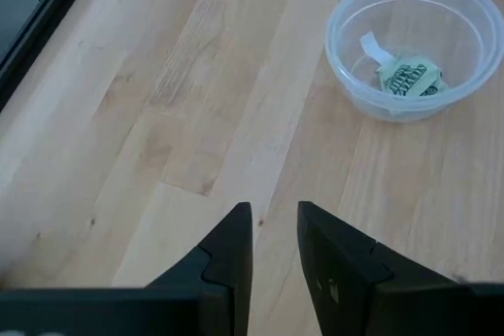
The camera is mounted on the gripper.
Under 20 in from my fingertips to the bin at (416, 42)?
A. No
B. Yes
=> B
